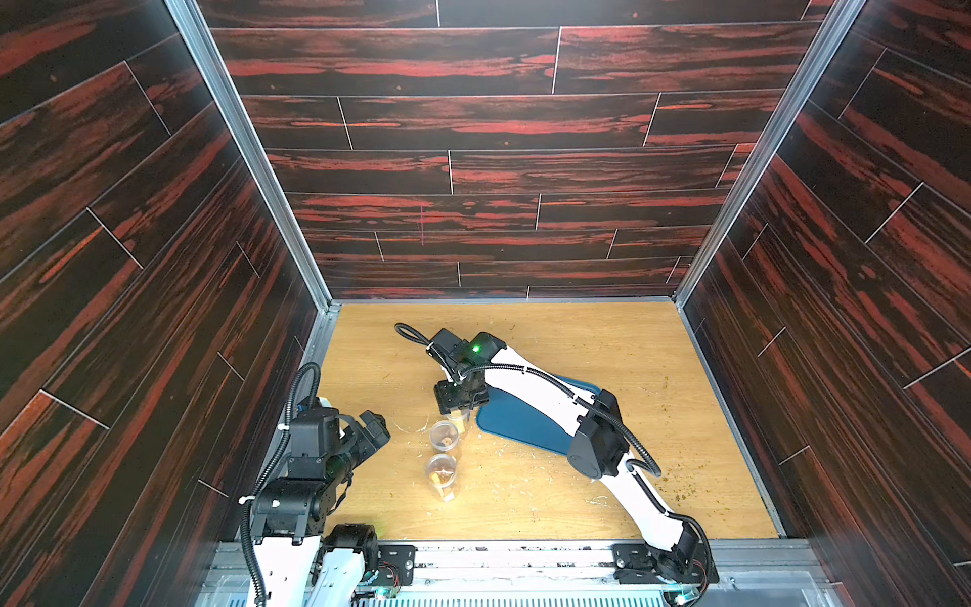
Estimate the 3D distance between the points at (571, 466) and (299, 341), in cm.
88.0
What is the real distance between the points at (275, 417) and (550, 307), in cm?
86.1
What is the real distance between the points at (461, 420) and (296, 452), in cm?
43.3
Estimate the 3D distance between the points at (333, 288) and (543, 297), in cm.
69.5
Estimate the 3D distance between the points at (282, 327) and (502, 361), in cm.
70.1
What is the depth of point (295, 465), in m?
0.51
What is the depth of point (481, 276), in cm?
116.2
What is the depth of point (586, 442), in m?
0.54
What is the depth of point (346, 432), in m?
0.63
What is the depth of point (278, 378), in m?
1.00
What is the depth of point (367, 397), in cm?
100.7
